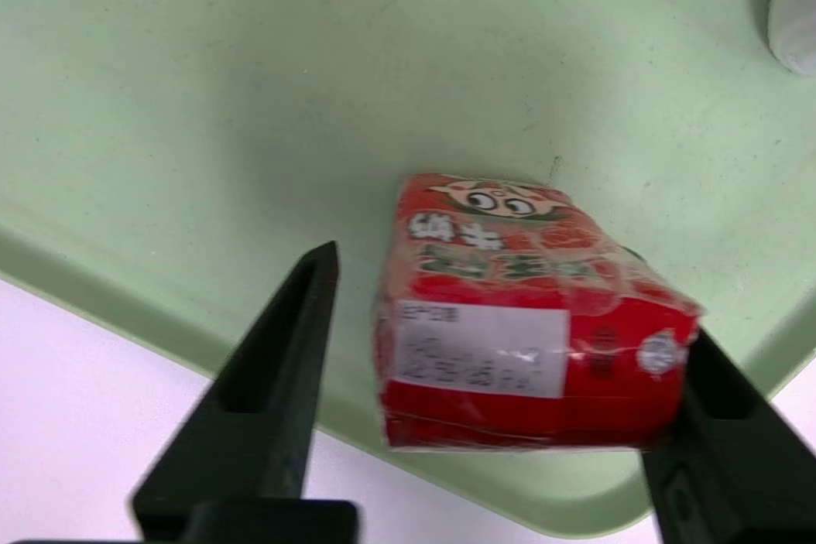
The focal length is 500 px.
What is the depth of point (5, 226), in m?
0.156
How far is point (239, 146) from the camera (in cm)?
14.8
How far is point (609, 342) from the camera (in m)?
0.072
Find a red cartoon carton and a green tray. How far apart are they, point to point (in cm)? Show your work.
Red cartoon carton: pixel (535, 330), depth: about 7.2 cm
Green tray: pixel (166, 140), depth: about 14.7 cm
Difference in the image plane: about 10.3 cm
Depth difference = 14.7 - 7.2 = 7.5 cm
Straight-line distance = sqrt(difference in the image plane^2 + depth difference^2) = sqrt(10.3^2 + 7.5^2) = 12.7 cm
